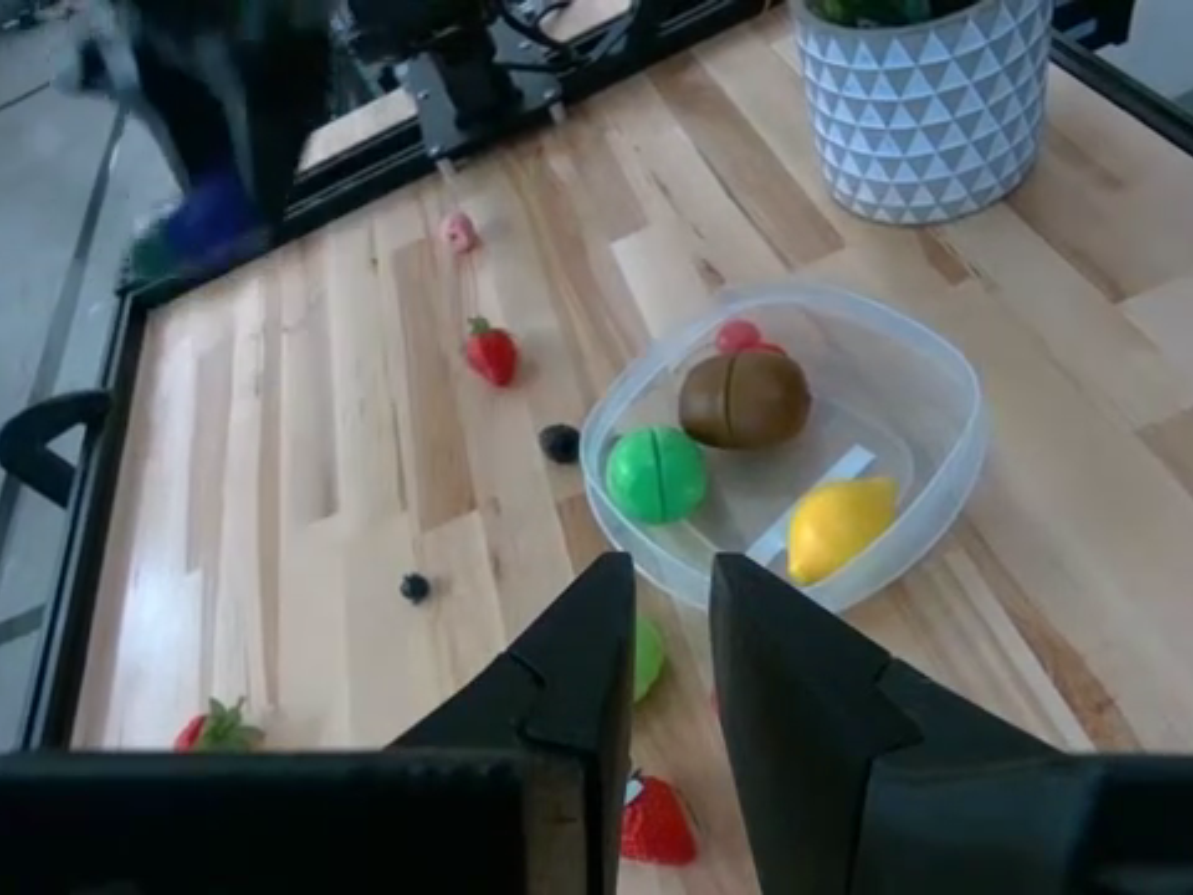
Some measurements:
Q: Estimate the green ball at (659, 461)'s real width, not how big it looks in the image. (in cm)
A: 4.6
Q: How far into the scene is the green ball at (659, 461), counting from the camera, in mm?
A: 374
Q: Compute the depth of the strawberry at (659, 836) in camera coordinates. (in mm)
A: 314
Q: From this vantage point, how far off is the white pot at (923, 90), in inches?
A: 16.0
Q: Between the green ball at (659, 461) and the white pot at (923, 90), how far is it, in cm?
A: 23.5
